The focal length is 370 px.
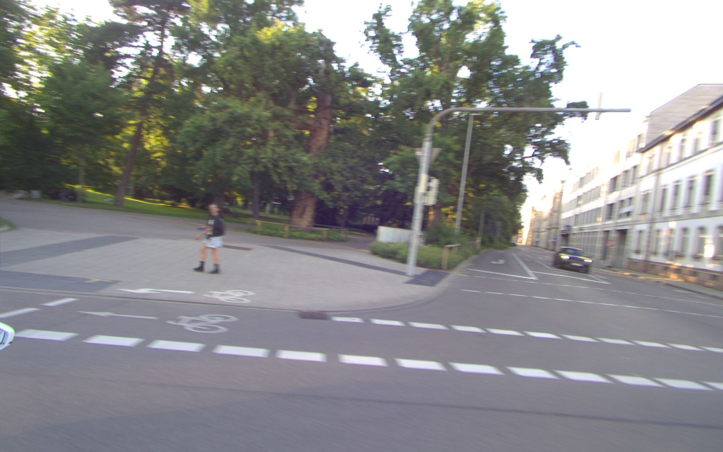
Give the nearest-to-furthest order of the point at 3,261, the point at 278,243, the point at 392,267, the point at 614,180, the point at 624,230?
the point at 3,261 → the point at 392,267 → the point at 278,243 → the point at 624,230 → the point at 614,180

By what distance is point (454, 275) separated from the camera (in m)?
13.9

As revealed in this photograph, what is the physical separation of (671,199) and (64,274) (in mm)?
40349

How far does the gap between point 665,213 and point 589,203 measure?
103 feet

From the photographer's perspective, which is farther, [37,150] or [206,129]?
[37,150]

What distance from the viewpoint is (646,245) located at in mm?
34761

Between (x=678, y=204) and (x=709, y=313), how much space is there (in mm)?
23814

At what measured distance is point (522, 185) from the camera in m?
31.3

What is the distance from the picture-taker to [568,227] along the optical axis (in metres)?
72.8

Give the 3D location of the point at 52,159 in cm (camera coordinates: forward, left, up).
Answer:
(3361, 2807, 669)

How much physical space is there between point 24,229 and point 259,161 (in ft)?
29.8

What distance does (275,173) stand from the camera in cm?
2026

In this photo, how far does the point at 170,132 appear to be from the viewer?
30.3 meters

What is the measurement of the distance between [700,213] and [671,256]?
4.49 meters

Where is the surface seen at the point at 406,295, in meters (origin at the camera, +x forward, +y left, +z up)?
(8.89, -1.04, -1.35)

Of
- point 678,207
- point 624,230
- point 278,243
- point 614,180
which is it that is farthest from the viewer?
point 614,180

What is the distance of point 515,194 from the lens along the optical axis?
30939 millimetres

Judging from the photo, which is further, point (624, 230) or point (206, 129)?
point (624, 230)

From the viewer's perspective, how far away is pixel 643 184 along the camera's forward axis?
37723 millimetres

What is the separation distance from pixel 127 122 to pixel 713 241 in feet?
133

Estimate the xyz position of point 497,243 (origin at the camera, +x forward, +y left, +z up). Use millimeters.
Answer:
(55221, -19948, -1101)

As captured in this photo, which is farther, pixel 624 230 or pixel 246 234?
pixel 624 230

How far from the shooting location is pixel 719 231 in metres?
24.2
